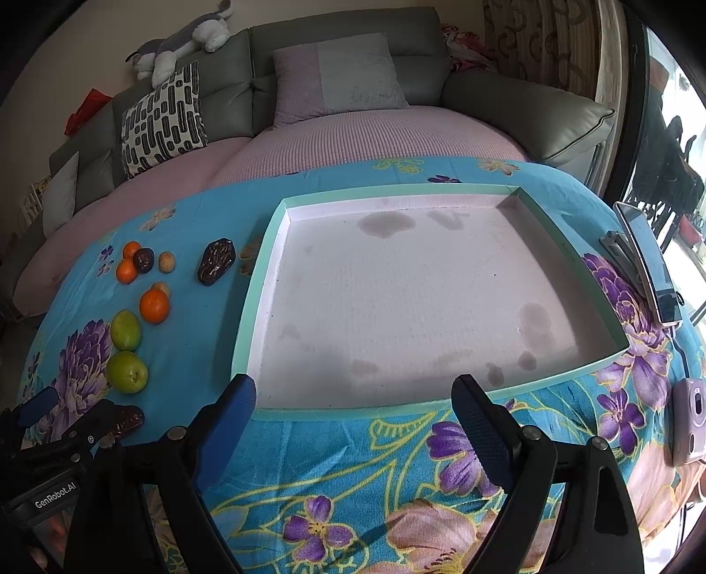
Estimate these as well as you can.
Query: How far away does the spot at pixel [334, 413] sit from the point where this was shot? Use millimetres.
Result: Looks like 141 millimetres.
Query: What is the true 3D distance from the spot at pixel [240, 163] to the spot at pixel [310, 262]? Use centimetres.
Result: Approximately 41 centimetres.
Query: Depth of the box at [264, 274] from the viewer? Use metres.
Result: It's roughly 0.22 metres from the lens.
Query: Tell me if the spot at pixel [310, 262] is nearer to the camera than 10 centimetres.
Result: no
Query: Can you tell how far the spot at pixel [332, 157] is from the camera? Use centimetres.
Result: 44 centimetres, roughly.
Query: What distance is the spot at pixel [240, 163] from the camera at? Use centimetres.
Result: 49 centimetres from the camera.
